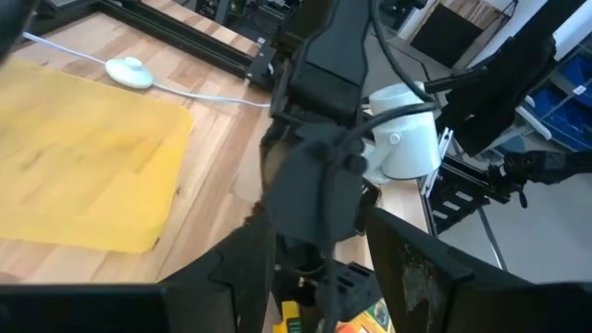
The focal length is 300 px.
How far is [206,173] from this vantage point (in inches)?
16.74

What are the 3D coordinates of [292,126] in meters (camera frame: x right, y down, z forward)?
(-0.004, -0.033, 0.228)

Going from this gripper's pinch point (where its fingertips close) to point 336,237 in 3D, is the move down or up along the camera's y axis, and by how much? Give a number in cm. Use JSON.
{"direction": "down", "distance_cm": 2.6}

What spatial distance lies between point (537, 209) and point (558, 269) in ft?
2.50

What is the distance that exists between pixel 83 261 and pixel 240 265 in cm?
30.8

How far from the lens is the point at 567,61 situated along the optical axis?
3.89 meters

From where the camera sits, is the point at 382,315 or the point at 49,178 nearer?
the point at 49,178

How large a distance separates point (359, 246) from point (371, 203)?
0.07 meters

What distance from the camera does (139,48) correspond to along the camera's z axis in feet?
1.80

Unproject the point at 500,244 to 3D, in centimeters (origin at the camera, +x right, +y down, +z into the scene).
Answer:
(152.6, 56.3, 223.3)

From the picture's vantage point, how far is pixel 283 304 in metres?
0.32

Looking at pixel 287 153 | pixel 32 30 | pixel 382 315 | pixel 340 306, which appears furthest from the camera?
pixel 32 30

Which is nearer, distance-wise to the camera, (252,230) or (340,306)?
(252,230)

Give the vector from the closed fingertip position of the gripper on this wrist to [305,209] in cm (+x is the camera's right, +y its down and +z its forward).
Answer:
(-0.5, 0.7, 8.4)

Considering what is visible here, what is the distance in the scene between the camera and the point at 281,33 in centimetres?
56.2

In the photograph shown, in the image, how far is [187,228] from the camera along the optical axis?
1.172ft

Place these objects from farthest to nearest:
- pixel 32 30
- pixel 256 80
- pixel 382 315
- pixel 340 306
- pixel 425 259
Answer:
pixel 256 80
pixel 32 30
pixel 382 315
pixel 340 306
pixel 425 259

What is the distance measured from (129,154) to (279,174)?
294mm

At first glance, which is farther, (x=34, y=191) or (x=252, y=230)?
(x=34, y=191)

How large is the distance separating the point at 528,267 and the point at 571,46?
125.66 inches

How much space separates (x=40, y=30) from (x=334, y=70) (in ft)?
1.62

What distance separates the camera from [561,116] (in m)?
4.02

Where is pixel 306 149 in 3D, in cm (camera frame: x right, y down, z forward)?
(0.5, -1.3, 18.9)

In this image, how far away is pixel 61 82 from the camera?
14.17 inches

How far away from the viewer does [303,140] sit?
192mm

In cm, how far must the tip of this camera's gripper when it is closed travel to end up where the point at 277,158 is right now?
10.0

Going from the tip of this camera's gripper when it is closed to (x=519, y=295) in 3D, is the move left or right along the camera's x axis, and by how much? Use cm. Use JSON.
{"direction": "right", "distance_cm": 2.2}
